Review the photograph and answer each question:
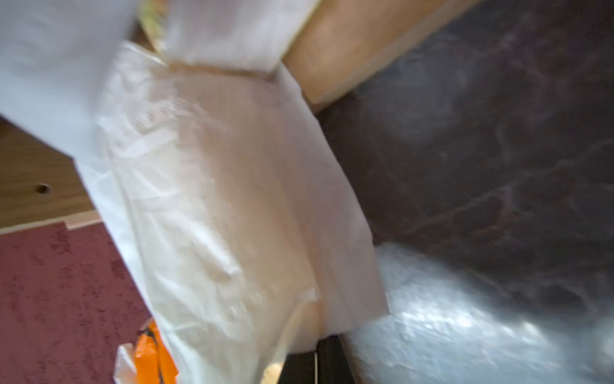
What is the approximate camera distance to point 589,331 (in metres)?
0.071

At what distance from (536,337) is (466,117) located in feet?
0.247

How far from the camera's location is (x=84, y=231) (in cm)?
49.3

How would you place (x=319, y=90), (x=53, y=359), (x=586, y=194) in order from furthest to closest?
(x=53, y=359) → (x=319, y=90) → (x=586, y=194)

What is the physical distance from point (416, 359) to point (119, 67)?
6.66 inches

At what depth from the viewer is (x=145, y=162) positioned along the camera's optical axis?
8.2 centimetres

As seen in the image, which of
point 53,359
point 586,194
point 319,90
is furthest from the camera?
point 53,359

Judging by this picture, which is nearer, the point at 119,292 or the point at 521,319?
the point at 521,319

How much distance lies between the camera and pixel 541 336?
0.078 m

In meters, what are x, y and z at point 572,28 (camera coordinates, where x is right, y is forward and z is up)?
(0.072, 0.063, 0.041)

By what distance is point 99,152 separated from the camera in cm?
9.3

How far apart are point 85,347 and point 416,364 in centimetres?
62.9

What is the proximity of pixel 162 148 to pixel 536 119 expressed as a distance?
11.8cm

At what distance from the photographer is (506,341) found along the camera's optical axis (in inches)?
3.38

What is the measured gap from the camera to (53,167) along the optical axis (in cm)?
14.3

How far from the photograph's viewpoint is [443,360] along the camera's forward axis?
0.340ft

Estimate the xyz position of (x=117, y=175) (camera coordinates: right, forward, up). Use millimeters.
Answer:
(-66, 85, 5)

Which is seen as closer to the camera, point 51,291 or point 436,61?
point 436,61

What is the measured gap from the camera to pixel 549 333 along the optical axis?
0.253ft

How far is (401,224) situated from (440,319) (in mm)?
41

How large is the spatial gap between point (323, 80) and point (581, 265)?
0.102 m

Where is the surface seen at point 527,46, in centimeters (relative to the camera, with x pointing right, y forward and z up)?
(6.6, 6.9, 4.0)

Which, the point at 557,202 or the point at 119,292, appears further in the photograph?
the point at 119,292
